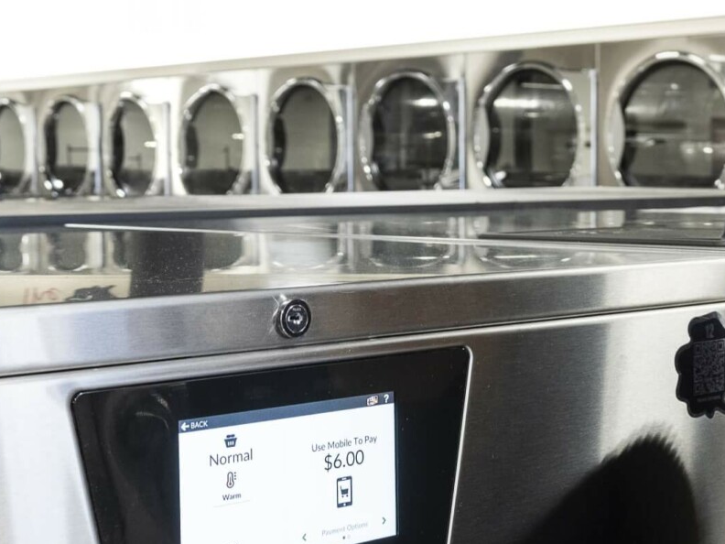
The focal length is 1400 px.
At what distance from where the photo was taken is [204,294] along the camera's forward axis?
2.36 ft

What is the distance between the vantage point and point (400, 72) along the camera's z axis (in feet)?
17.9

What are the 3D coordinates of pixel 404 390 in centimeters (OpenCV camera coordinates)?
(2, 7, 81)

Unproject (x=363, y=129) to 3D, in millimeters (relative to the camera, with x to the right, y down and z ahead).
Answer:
(8, -571, 5622)

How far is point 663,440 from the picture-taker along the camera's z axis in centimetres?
97

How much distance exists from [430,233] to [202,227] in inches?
14.5

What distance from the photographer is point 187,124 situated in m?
6.56

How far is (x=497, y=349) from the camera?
85 cm

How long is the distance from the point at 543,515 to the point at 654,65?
155 inches

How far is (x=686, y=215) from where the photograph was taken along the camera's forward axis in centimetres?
195

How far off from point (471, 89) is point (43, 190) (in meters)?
3.34

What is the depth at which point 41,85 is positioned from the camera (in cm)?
751

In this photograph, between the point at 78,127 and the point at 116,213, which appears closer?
the point at 116,213

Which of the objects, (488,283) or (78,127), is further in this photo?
(78,127)

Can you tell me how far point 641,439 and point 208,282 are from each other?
1.09 feet

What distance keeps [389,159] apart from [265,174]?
2.28 feet

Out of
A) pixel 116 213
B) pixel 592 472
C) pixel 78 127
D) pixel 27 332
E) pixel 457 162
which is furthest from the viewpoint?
pixel 78 127

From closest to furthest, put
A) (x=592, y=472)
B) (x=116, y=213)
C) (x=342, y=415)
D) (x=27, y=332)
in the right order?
(x=27, y=332), (x=342, y=415), (x=592, y=472), (x=116, y=213)

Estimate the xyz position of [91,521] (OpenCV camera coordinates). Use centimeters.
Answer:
(-13, 12, 68)

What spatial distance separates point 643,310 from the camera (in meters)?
0.95

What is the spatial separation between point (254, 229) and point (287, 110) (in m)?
4.49

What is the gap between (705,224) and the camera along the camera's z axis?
1.61m

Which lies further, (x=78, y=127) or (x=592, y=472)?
(x=78, y=127)
